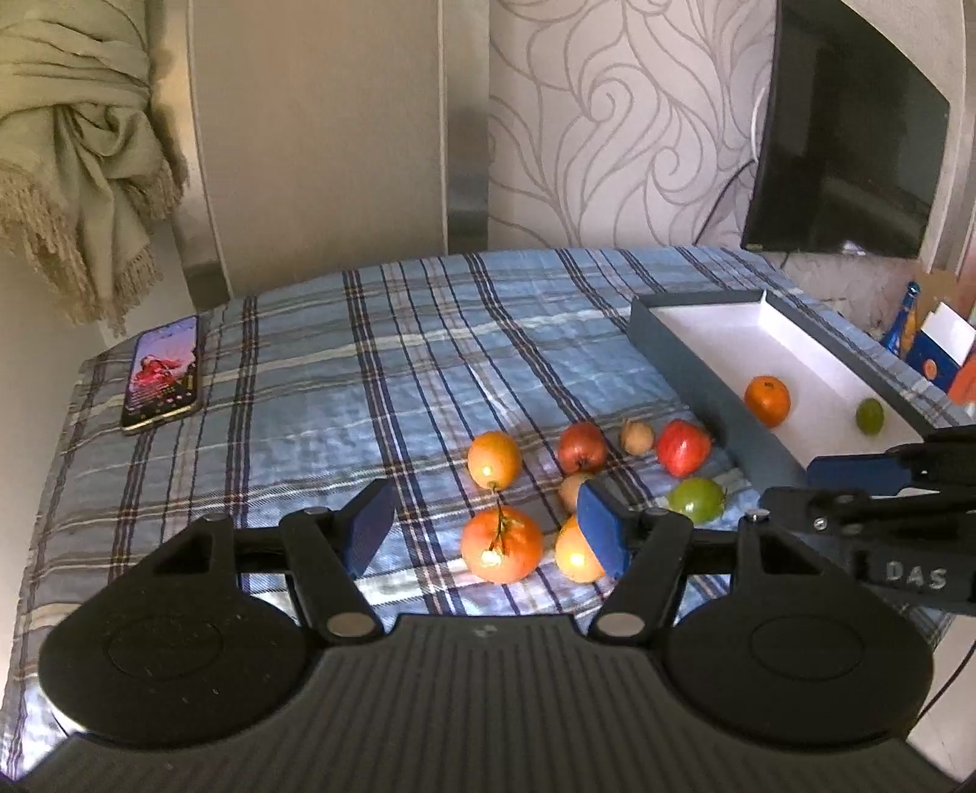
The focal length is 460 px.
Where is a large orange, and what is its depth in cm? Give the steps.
Position in the image: (493, 455)
Edges: (481, 435), (507, 486)
Span in pixels = √((507 - 481)² + (486 - 435)²) = 57 px
Real span ≈ 3.2 cm
Depth = focal length × real span / span in pixels = 460 × 3.2 / 57 = 25.8 cm
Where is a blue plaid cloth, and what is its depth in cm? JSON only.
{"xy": [340, 381], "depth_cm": 33.7}
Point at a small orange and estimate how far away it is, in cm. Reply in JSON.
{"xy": [767, 394], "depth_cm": 27.9}
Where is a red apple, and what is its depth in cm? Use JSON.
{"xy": [682, 444], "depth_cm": 25.0}
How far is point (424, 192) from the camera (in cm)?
50.8
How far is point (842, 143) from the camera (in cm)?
57.7
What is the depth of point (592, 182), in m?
0.613
